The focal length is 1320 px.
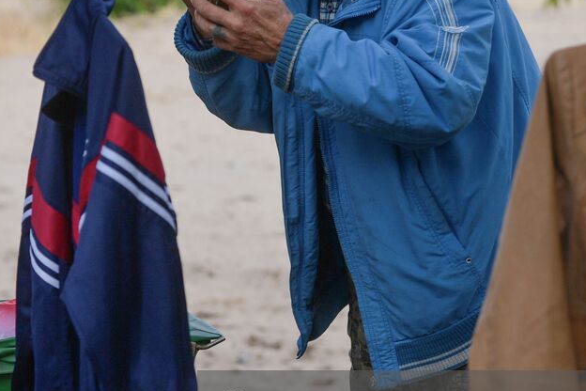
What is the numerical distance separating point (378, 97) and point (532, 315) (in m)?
0.63

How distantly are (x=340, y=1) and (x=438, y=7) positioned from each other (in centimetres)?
39

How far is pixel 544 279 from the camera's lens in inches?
89.4

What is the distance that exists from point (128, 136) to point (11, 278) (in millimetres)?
5207

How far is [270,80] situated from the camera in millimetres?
3177

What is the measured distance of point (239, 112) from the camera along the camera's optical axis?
327 centimetres

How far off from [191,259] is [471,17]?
534cm

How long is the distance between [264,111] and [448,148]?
0.51 meters

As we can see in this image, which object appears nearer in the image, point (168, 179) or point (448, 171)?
point (448, 171)

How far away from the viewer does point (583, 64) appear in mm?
2318

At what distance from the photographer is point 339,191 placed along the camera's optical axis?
301 cm

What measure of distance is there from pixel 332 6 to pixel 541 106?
3.23 feet

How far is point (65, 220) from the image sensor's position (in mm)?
2776

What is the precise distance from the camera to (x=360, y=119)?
2726mm

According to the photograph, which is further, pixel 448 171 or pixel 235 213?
pixel 235 213

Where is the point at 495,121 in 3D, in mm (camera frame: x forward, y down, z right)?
(3059, -170, 462)

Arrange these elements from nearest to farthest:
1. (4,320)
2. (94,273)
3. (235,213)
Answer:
(94,273)
(4,320)
(235,213)

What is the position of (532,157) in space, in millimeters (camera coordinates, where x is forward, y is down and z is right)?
(2303, -66, 410)

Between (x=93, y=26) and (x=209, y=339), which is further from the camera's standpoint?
(x=209, y=339)

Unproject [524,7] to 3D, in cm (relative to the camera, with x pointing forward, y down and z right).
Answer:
(1579, -224, 274)

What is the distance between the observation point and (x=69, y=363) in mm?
2779

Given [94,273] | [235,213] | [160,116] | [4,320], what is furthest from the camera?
[160,116]

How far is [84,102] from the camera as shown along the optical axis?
280 centimetres
